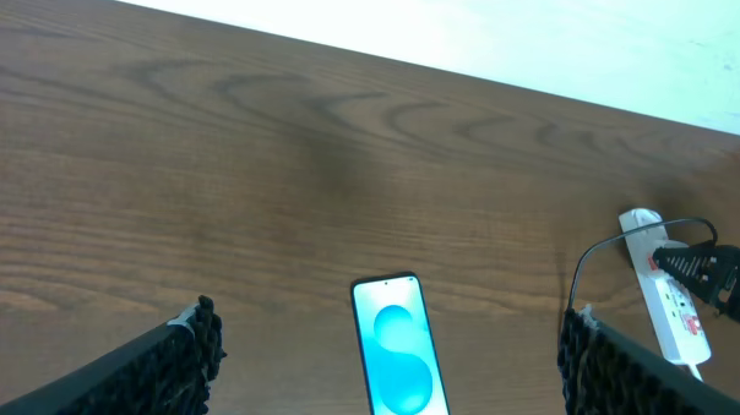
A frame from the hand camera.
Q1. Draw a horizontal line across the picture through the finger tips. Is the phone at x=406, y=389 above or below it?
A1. Below

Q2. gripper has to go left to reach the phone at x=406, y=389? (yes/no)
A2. No

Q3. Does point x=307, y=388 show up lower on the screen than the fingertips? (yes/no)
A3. Yes

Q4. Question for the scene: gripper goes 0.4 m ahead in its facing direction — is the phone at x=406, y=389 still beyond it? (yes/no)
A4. No

